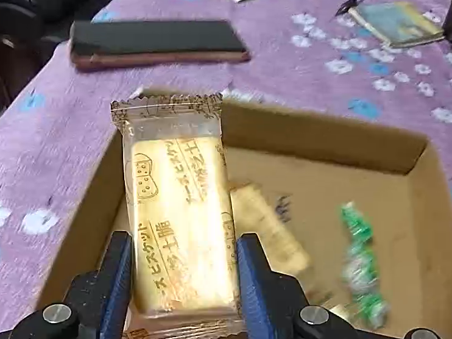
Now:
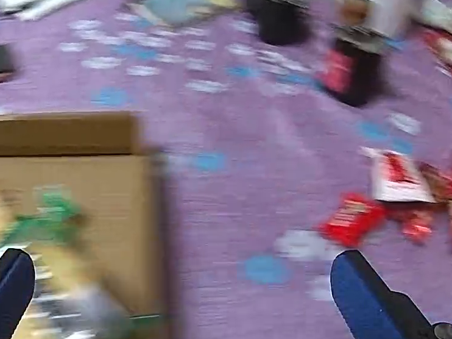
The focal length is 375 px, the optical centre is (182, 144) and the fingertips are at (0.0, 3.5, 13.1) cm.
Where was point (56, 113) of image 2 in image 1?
[345, 118]
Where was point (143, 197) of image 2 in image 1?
[442, 224]
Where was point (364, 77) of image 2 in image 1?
out of view
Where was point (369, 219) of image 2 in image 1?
out of view
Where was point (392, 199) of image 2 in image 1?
out of view
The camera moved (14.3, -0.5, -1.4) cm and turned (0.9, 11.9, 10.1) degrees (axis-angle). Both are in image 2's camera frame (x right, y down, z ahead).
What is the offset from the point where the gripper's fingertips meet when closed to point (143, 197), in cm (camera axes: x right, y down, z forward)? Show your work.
In image 1: (442, 224)
Lens distortion: too large to triangulate
Estimated depth: about 21.2 cm
Right of the camera = (x - centre x) * depth / focal length = (143 - 182) * 21.2 / 375 = -2.2 cm
Down from the camera = (y - centre y) * depth / focal length = (197 - 144) * 21.2 / 375 = 3.0 cm
Offset = (right, down, depth) - fingertips = (-2.2, 3.0, 21.2) - (0.0, 3.5, 13.1) = (-2.2, -0.5, 8.1) cm
Would closing now pinch that exact spot? no
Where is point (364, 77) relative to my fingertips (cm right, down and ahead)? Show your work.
In image 1: out of view, so can't triangulate
Estimated depth: about 29.9 cm
Right of the camera: about 16.0 cm
Down from the camera: about -5.9 cm
Offset = (right, down, depth) - fingertips = (16.0, -5.9, 29.9) - (0.0, 3.5, 13.1) = (16.0, -9.4, 16.8) cm
Would closing now pinch that exact spot? no
